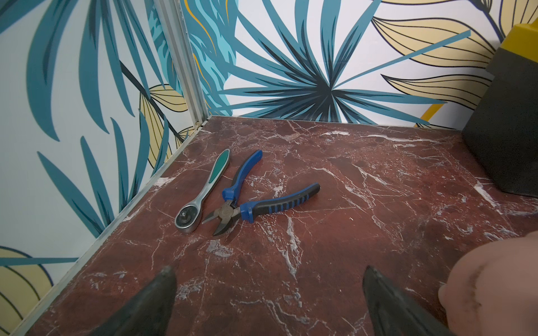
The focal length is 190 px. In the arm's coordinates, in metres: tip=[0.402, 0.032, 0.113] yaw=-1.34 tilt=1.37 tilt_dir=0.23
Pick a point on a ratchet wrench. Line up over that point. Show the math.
Ratchet wrench: at (200, 192)
Spot straight below the gripper: (269, 332)
Gap right in the picture ~ -0.100 m
Gap up in the picture ~ 0.153 m
Picture right, in the arm's axes = (cos(yaw), sin(yaw)) = (cos(-1.34), sin(-1.34)) = (0.229, -0.973)
Picture up, in the arm's axes = (-sin(yaw), cos(yaw)) = (0.973, 0.229)
Move = gap right * picture right + gap up * picture up = -0.100 * (0.229, -0.973) + 0.153 * (0.973, 0.229) = (0.126, 0.132) m
New position = tip + move = (0.402, 0.032) + (0.126, 0.132) = (0.528, 0.164) m
Distance to move = sqrt(0.126**2 + 0.132**2) = 0.182 m
Lined up before the move (within 0.02 m)? 0.182 >= 0.02, so no
